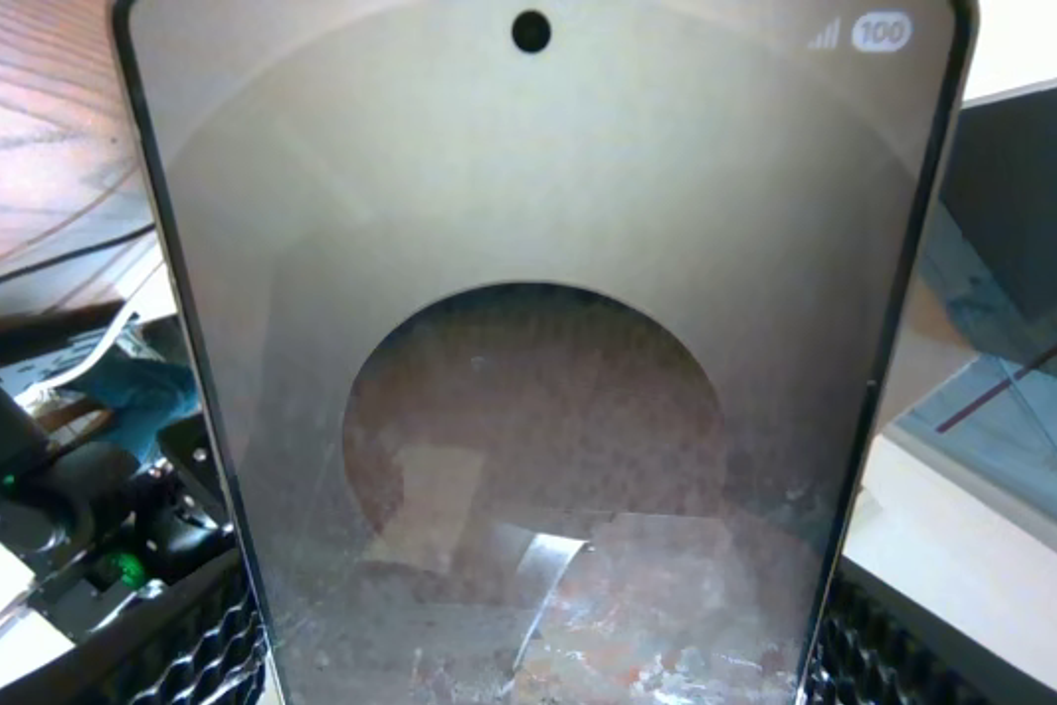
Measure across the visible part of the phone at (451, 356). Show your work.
Physical span ≈ 7.8 cm
Opposite edges: (194, 356), (887, 356)
Apparent span = 887 - 194 = 693 px
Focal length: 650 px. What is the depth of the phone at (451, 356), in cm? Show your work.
Distance = focal length * physical span / apparent span = 650 * 7.8 / 693 = 7.3 cm
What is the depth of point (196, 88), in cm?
6.2
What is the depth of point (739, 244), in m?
0.07
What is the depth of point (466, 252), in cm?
6.9
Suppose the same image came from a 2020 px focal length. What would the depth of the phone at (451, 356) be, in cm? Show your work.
Distance = focal length * physical span / apparent span = 2020 * 7.8 / 693 = 22.7 cm
